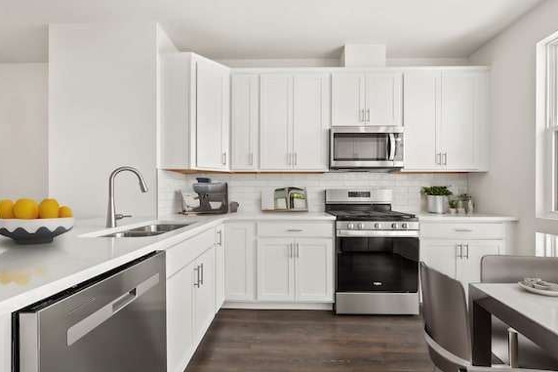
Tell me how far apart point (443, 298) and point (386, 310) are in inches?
78.4

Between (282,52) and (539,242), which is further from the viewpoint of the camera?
(282,52)

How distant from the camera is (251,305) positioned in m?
3.38

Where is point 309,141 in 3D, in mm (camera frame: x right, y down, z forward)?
(324, -473, 3666)

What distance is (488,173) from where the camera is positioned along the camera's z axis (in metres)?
3.63

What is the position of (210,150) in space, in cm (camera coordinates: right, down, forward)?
(-68, -34, 339)

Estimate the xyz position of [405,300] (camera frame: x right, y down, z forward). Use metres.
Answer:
(1.18, 1.07, 3.23)

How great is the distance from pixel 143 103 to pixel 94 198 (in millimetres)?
978

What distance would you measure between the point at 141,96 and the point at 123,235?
1525mm

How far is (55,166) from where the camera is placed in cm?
315

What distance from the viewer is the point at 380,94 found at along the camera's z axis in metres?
3.66

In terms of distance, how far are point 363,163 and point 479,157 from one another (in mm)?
1229

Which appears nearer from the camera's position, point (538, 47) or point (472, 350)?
point (472, 350)

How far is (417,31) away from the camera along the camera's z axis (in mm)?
3372

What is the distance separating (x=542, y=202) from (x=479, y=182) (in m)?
0.87

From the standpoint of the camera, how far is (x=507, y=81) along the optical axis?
3.33 metres

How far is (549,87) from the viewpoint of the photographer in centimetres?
289

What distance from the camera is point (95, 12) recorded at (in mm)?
2960

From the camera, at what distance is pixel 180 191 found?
11.8ft

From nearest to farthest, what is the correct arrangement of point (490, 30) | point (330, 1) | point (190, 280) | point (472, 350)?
point (472, 350) < point (190, 280) < point (330, 1) < point (490, 30)

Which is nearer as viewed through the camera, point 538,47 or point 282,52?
point 538,47

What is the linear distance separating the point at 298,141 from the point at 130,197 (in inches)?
68.7

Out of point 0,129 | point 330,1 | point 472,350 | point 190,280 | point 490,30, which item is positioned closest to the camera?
point 472,350
